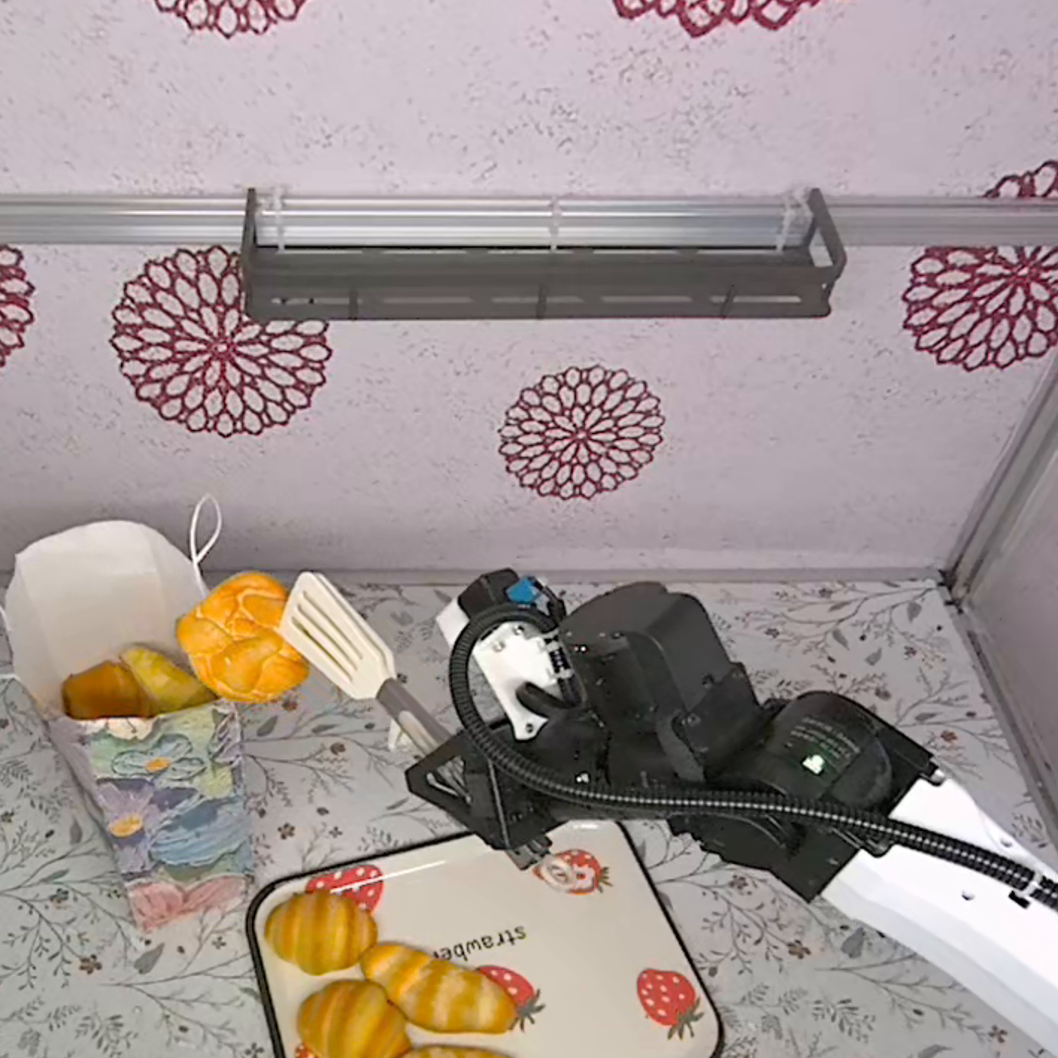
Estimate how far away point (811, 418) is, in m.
1.133
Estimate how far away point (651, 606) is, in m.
0.509
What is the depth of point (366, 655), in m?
0.693
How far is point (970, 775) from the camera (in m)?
1.076
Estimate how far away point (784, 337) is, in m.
1.066
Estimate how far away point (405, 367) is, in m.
1.088
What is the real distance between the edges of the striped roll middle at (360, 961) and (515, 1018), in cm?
13.5
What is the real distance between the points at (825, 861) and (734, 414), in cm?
76.6
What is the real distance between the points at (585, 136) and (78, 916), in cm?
79.1
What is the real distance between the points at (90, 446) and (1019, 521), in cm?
98.5
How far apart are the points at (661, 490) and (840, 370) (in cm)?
21.2
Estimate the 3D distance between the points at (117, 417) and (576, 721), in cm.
70.1
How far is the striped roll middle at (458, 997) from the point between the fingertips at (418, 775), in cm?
27.9
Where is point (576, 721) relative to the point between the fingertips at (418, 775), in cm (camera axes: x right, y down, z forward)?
8.4, -3.7, -9.1
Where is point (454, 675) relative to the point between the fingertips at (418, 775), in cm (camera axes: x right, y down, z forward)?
1.4, -6.1, -15.0
